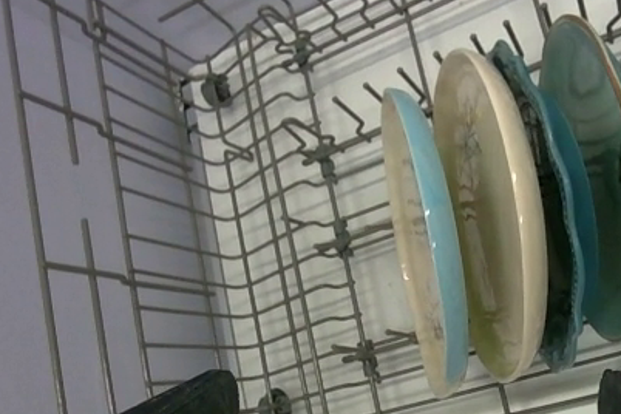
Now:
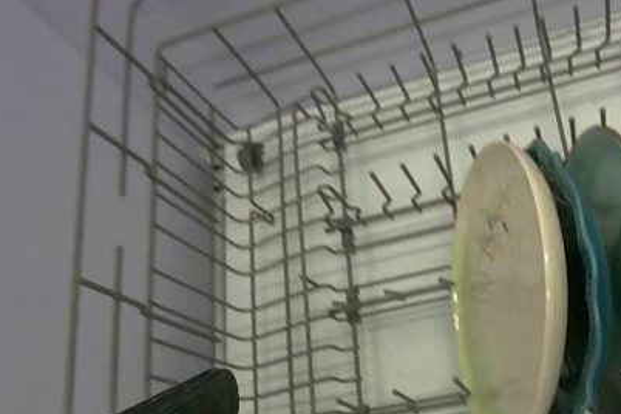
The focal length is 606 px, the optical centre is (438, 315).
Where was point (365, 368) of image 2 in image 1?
[364, 301]
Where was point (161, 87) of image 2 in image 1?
[99, 32]
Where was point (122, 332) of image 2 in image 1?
[104, 308]
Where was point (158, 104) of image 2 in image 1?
[99, 52]
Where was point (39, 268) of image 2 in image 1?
[13, 249]
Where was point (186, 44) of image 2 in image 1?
out of view
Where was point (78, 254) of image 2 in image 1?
[38, 237]
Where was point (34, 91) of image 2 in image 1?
out of view
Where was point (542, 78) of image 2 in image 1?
out of view
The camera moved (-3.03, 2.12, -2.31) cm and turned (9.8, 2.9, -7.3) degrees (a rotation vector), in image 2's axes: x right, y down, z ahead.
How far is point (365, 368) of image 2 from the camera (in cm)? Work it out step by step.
Same point in image 1: (364, 301)
Lens distortion: small
Without the rotation = (364, 301) rotated by (-9.8, -2.9, 7.3) degrees = (328, 394)
Disparity in x = 328 - 365 = -37 px
Pixels from centre = 328 - 438 = -110 px
Depth = (focal length × move right - pixels from centre × move ahead) / disparity = (606 × (-3.03) - (-110) × (-2.31)) / (-37) = (-1836.18 - 254.1) / (-37) = -2090.28 / (-37) = 56.5 cm
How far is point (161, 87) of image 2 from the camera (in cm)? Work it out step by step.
Same point in image 1: (99, 32)
Lens distortion: small
Without the rotation = (99, 32) rotated by (-9.8, -2.9, 7.3) degrees = (114, 104)
Disparity in x = 114 - 161 = -47 px
Pixels from centre = 114 - 438 = -324 px
Depth = (focal length × move right - pixels from centre × move ahead) / disparity = (606 × (-3.03) - (-324) × (-2.31)) / (-47) = (-1836.18 - 748.44) / (-47) = -2584.62 / (-47) = 55.0 cm
